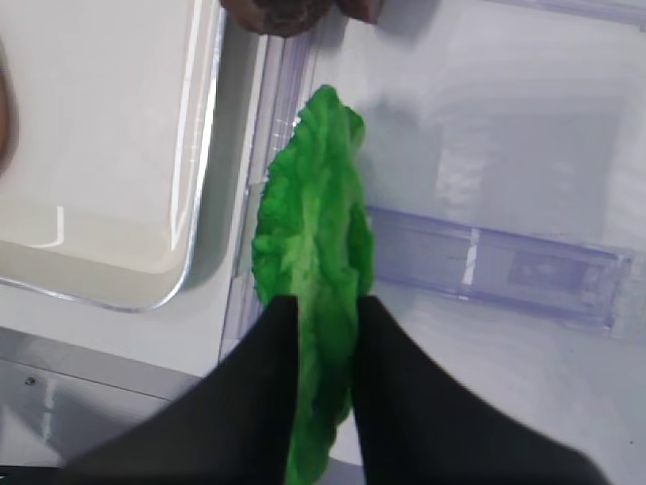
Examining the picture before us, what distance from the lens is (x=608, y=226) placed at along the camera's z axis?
0.694 ft

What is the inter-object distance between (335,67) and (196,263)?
11.2 cm

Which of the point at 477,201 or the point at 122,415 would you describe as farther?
the point at 122,415

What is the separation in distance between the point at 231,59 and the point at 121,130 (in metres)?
0.062

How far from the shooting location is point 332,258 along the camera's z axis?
10.9 cm

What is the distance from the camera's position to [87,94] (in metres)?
0.228

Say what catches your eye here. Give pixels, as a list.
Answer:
- clear rack (495, 265)
- lettuce (315, 231)

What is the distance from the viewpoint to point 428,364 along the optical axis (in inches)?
3.39

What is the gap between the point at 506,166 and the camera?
0.212m

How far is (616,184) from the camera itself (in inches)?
8.20

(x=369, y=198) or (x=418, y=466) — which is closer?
(x=418, y=466)

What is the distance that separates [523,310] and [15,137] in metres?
0.250

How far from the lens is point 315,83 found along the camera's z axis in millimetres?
216

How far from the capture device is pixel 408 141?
0.216 m

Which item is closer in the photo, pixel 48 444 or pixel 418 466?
pixel 418 466

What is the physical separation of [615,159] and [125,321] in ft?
0.779

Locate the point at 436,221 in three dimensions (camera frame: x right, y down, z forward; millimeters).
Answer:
(49, -2, 220)

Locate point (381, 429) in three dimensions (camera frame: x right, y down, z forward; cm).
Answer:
(0.9, 3.2, 7.9)
